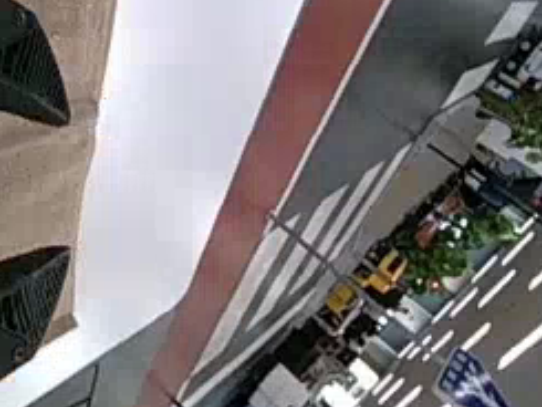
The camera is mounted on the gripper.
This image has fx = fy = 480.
Q1. What's the camera depth reading for the spot at (520,226)? No need to be exact.
A1. 11.4 metres

Q2. At what distance from the camera does the spot at (182,392) appear? No need to be exact.
A2. 4.8 metres

Q3. The spot at (399,109) is it farther from camera than the spot at (290,91)? Write 1 for yes and 0 for no.
A3. 1

